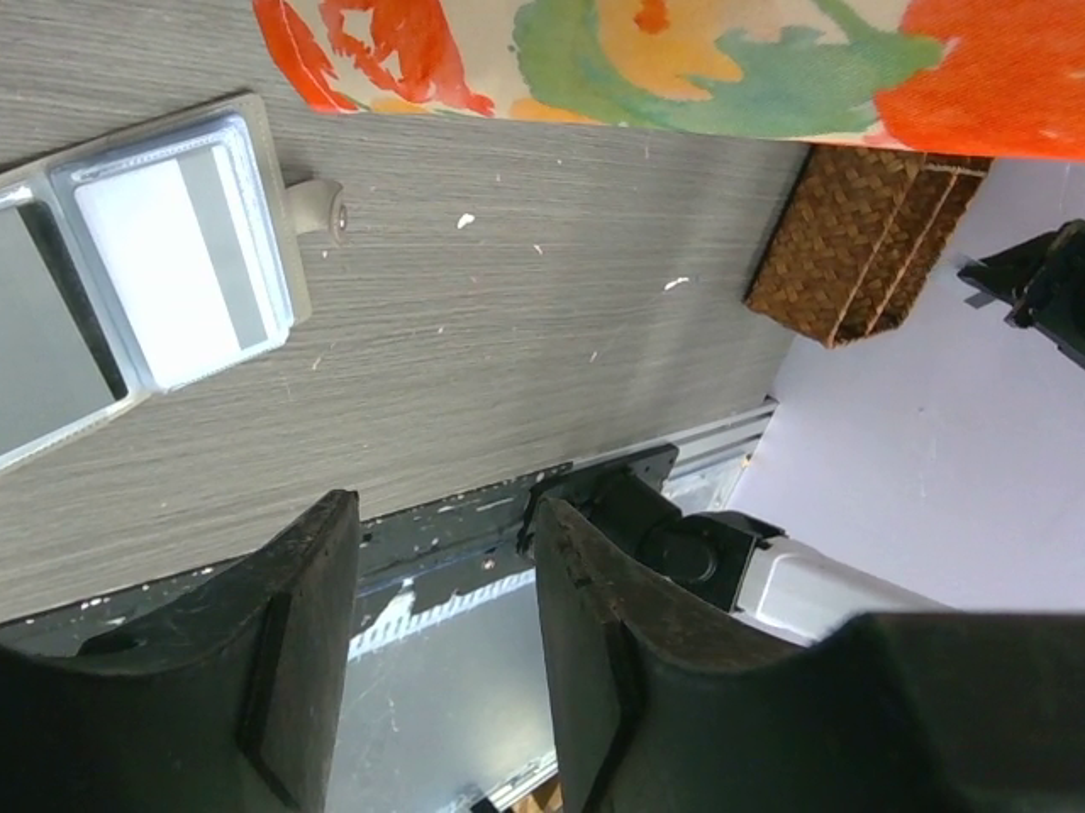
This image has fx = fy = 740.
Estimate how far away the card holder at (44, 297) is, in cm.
27.7
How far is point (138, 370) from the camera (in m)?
0.291
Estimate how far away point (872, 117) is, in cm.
9.7
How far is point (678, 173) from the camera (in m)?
0.476
